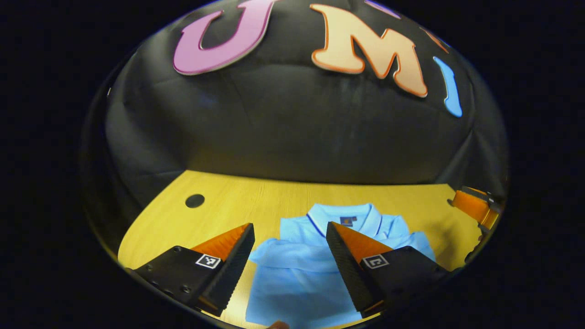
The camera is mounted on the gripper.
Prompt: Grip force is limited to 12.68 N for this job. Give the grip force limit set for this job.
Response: 12.68 N

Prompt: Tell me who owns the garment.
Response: Can't tell from the photo.

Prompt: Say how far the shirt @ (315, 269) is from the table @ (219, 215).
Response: Approximately 22.1 centimeters

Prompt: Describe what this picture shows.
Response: A fisheye view shows two black and orange gripper fingers over a light blue collared shirt on a wood-grain table, with colourful letters on a dark backdrop behind.

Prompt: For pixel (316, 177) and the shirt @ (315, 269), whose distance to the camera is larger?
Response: Pixel (316, 177)

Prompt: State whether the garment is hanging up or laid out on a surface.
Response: It is laid out on a table.

